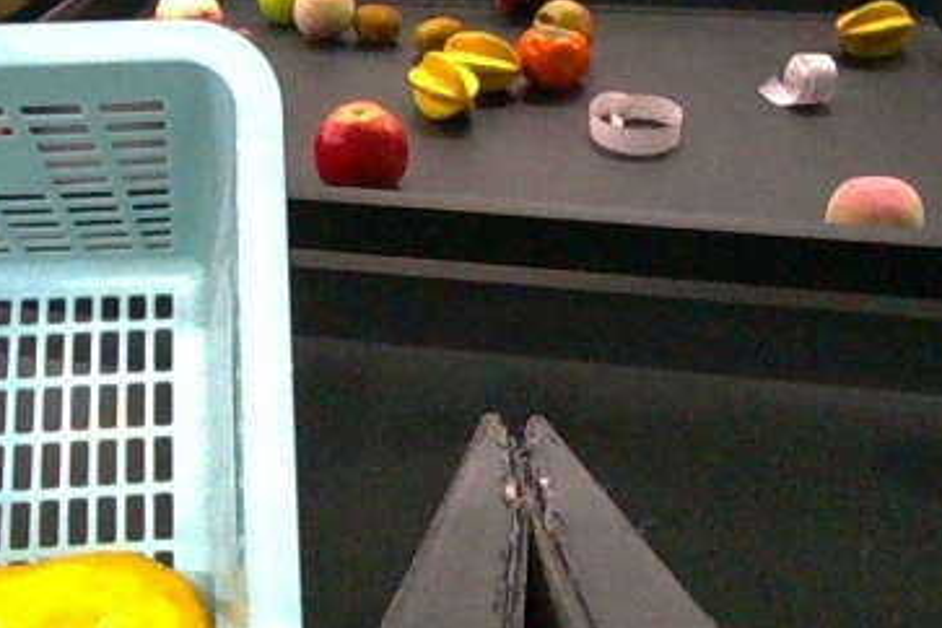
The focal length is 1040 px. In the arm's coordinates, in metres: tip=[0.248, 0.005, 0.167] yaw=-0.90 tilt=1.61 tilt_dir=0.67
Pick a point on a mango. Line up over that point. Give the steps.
Mango: at (71, 626)
Where the gripper would land: below the picture
Offset right in the picture ≈ -0.160 m
Offset up in the picture ≈ 0.228 m
Picture right, in the arm's axes = (cos(yaw), sin(yaw)) = (cos(-0.90), sin(-0.90)) = (0.622, -0.783)
Picture up, in the arm's axes = (-sin(yaw), cos(yaw)) = (0.783, 0.622)
Move = offset right * picture right + offset up * picture up = -0.160 * (0.622, -0.783) + 0.228 * (0.783, 0.622) = (0.079, 0.267) m
New position = tip + move = (0.248, 0.005) + (0.079, 0.267) = (0.327, 0.272) m
Length of the move = sqrt(0.079^2 + 0.267^2) = 0.278 m
Lined up already (within 0.02 m)? 0.278 >= 0.02, so no
